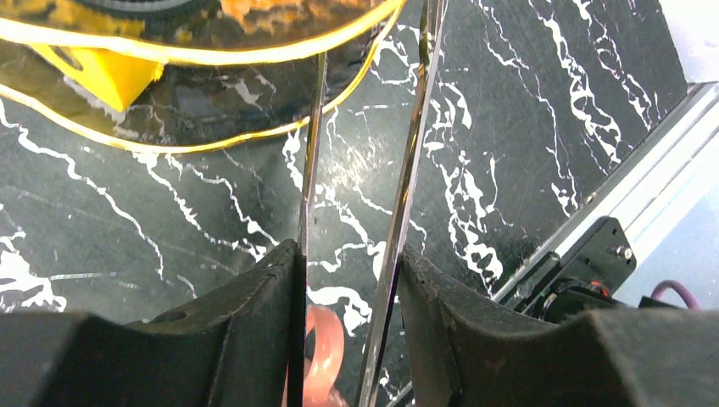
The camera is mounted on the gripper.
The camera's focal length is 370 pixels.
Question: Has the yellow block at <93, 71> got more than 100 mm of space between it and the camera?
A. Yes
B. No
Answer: A

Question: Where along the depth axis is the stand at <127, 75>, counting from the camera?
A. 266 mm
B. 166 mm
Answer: B

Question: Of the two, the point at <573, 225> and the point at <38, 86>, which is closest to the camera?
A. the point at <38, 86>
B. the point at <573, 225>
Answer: A

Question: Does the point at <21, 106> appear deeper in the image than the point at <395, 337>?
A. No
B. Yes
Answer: A

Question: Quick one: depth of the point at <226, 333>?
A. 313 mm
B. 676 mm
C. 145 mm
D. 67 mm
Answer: D

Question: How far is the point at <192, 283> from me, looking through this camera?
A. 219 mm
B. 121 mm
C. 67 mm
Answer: A

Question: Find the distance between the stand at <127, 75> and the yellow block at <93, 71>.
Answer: 14 mm.

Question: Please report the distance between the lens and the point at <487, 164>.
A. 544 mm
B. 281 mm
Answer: B

